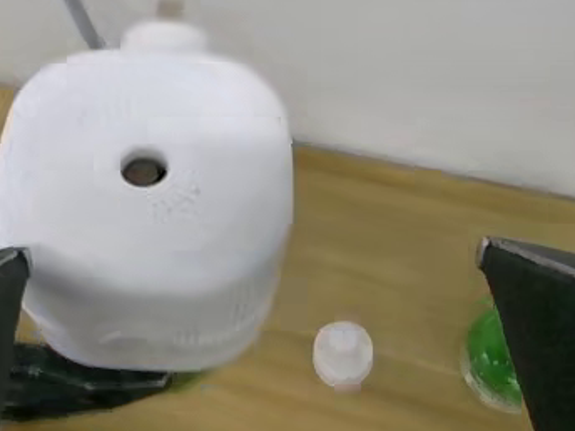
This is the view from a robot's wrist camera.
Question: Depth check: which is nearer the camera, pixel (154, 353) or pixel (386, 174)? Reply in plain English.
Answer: In this photo, of pixel (154, 353) and pixel (386, 174), the one closer to the camera is pixel (154, 353).

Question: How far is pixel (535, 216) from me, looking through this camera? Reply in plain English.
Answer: The camera sees pixel (535, 216) at a depth of 457 mm.

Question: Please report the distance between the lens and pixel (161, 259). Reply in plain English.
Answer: The depth of pixel (161, 259) is 107 mm.

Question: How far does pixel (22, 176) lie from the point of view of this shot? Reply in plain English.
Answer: Relative to the camera, pixel (22, 176) sits at a depth of 110 mm.

